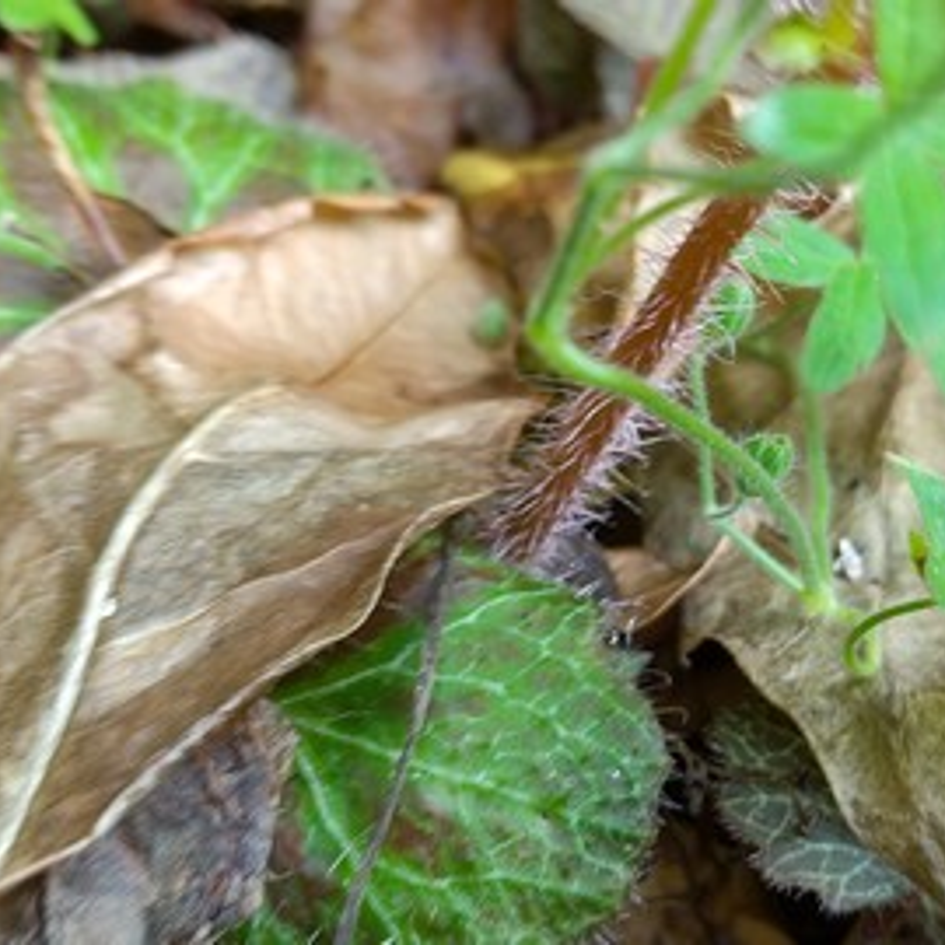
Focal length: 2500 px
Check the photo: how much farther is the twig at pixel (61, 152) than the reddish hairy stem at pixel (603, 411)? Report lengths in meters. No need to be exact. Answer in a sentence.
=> The front-to-back separation from the reddish hairy stem at pixel (603, 411) back to the twig at pixel (61, 152) is 0.03m.
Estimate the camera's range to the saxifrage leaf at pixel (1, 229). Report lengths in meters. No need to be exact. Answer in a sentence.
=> The distance between the camera and the saxifrage leaf at pixel (1, 229) comes out to 0.21m.
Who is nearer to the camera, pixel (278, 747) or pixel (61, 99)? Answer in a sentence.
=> Weighing pixel (278, 747) against pixel (61, 99) for camera distance, the nearer is pixel (278, 747).
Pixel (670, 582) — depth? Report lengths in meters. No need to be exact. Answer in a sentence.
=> The image puts pixel (670, 582) at a depth of 0.20m.
